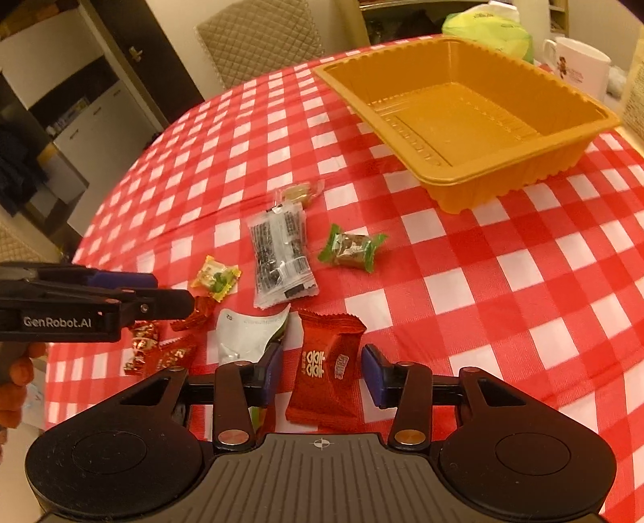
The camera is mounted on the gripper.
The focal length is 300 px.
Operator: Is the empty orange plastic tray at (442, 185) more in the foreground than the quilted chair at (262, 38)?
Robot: yes
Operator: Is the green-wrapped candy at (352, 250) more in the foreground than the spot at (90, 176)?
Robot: yes
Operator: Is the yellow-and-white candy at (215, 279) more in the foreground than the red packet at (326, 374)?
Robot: no
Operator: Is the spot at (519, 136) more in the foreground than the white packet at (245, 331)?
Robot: no
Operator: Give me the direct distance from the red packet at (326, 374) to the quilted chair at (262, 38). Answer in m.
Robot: 1.209 metres
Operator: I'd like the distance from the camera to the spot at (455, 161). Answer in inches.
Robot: 9.4 inches
